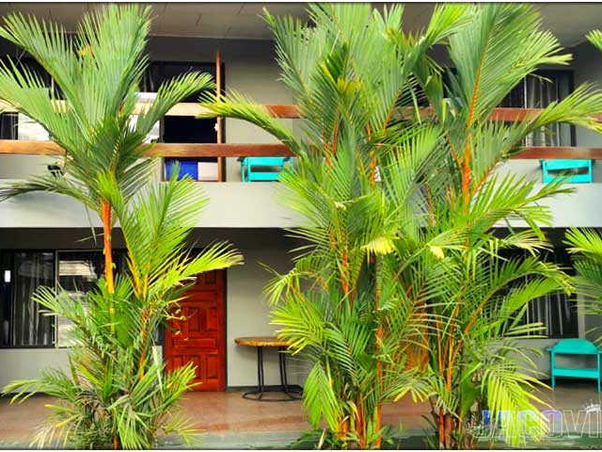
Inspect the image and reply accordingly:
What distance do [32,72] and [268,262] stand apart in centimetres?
420

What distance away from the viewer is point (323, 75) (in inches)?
292

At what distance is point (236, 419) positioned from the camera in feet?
32.6

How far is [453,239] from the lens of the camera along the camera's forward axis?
7.28 m

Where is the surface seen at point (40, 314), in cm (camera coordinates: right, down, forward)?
(-363, 124, 1226)

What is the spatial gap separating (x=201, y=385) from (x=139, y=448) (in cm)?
514

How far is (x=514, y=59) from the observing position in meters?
7.83

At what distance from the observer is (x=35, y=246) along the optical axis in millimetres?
12176

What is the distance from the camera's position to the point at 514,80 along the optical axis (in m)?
7.90

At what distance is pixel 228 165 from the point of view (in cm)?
1212

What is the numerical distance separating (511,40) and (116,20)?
11.4 feet

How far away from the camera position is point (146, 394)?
758 centimetres

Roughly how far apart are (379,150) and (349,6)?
130 centimetres

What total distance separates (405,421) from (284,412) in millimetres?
1490

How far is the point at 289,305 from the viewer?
757 centimetres

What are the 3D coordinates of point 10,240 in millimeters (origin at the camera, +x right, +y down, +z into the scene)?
(-3997, 201, 12105)

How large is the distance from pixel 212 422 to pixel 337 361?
2.68 meters

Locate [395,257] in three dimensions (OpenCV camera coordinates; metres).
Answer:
(0.82, 0.27, 7.63)

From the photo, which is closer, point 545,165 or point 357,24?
point 357,24

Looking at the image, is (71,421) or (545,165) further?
(545,165)

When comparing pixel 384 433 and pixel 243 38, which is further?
pixel 243 38
